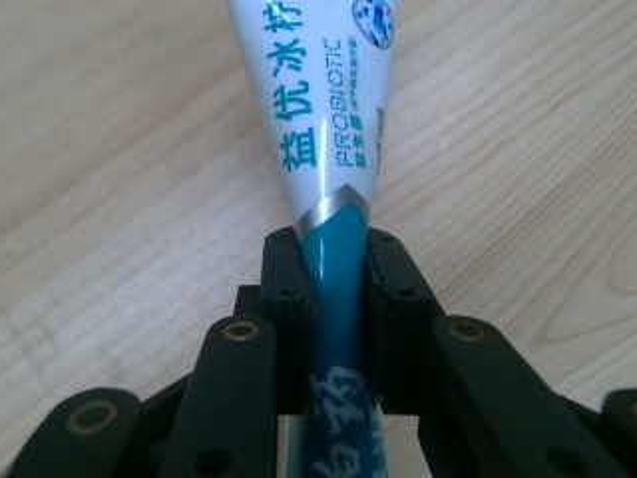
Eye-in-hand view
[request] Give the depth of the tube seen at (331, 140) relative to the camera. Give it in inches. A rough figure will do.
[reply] The depth is 3 inches.
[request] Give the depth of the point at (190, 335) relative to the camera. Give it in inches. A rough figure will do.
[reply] The depth is 5 inches.
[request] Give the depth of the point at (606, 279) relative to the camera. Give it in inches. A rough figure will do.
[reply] The depth is 6 inches.
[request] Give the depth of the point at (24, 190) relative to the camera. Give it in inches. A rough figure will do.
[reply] The depth is 5 inches.
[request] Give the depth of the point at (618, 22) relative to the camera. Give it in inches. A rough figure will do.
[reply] The depth is 6 inches.
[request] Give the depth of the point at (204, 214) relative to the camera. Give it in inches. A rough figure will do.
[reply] The depth is 6 inches.
